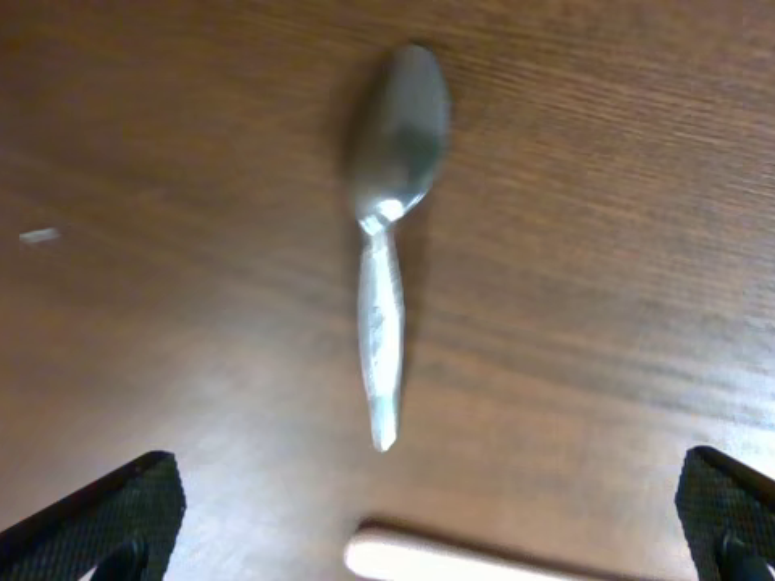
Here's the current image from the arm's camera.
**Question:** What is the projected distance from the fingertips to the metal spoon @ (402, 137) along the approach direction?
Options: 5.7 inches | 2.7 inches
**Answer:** 2.7 inches

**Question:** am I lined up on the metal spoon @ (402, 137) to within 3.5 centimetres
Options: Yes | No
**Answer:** No

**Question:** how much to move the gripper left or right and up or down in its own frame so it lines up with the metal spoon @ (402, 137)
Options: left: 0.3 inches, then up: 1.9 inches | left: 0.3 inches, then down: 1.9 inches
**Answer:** left: 0.3 inches, then up: 1.9 inches

